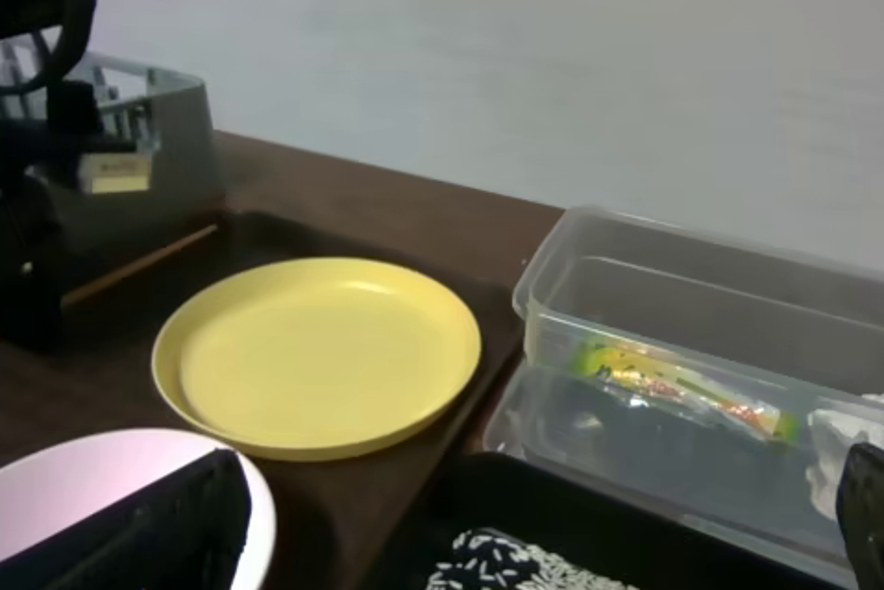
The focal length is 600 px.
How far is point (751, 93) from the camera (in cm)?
53.5
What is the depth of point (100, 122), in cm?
34.4
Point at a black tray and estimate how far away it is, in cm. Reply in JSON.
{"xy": [492, 494], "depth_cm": 28.5}
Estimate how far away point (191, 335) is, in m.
0.361
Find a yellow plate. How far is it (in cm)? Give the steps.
Position in the image: (317, 356)
Endpoints: (152, 359), (478, 359)
Span in the image = 478 - 152 = 326 px
Physical span ≈ 18.2 cm
Depth = focal length × physical span / span in the image = 600 × 18.2 / 326 = 33.5 cm
